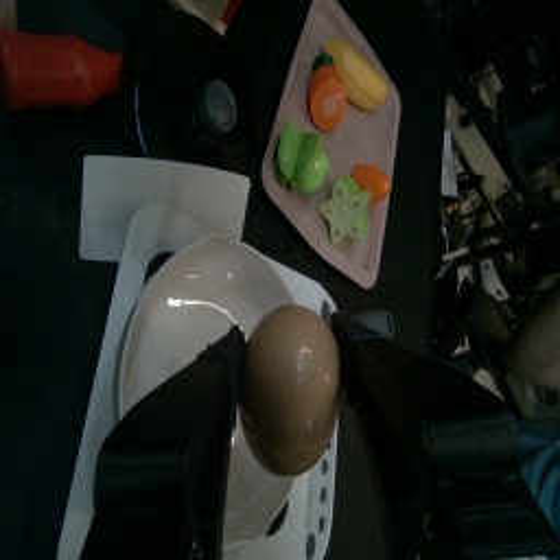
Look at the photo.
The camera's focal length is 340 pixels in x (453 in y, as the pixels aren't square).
### Which is the closer of the two, the white pan seen at (189,329) or the surface at (353,528)? Answer in a sentence.
Between the surface at (353,528) and the white pan seen at (189,329), the nearer to the camera turns out to be the white pan seen at (189,329).

### distance from the white pan seen at (189,329) to the red ketchup bottle seen at (57,73)? Reply in plain English.
Straight-line distance, the white pan seen at (189,329) to the red ketchup bottle seen at (57,73): 137 millimeters.

### How far off is the red ketchup bottle seen at (57,73) from whoever took this picture? Answer in a sentence.
The estimated depth of the red ketchup bottle seen at (57,73) from the camera is 200 millimeters.

### What distance separates the surface at (480,473) from the camera? Answer in a sentence.
The surface at (480,473) lies at roughly 72 millimeters from the camera.

### I need to know which of the surface at (467,458) and the surface at (16,235) is farther from the camera. Answer in a sentence.
Measured from the camera, the farther of the surface at (467,458) and the surface at (16,235) is the surface at (16,235).

### I'm wondering how far the surface at (219,254) is from the surface at (16,235). Answer in a sentence.
The vector from the surface at (16,235) to the surface at (219,254) has a length of 116 millimeters.

### depth from camera for the surface at (86,278)
Answer in a sentence.
The surface at (86,278) has a depth from the camera of 211 millimeters.

### How far back from the lens is the surface at (130,195)? Answer in a sentence.
From where the picture was taken, the surface at (130,195) is about 217 millimeters away.

